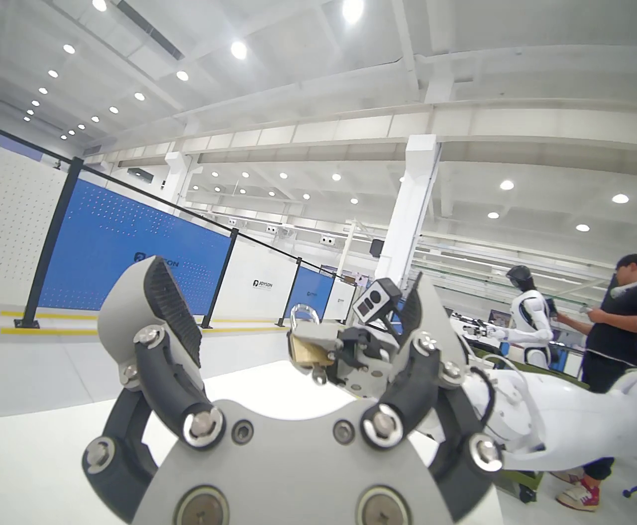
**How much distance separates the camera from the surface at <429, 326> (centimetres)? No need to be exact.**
About 11 centimetres from the camera.

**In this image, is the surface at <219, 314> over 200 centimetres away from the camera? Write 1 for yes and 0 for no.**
1

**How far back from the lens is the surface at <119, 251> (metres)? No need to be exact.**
It's about 1.86 metres away.

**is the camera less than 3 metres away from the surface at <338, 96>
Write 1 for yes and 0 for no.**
0

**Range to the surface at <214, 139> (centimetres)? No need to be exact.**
Depth: 670 centimetres.

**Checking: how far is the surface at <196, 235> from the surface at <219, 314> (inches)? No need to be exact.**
Roughly 40 inches.

